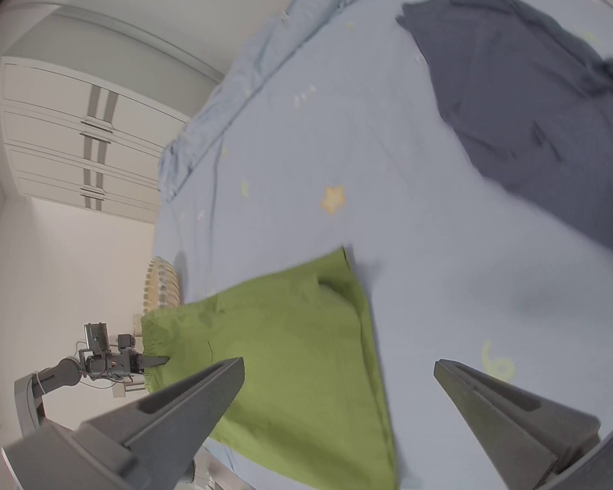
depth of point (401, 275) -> approximately 16.8 cm
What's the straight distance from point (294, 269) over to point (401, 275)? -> approximately 13.2 cm
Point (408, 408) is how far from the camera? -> approximately 13.3 cm
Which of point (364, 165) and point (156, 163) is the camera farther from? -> point (156, 163)
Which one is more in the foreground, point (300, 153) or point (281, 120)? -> point (300, 153)
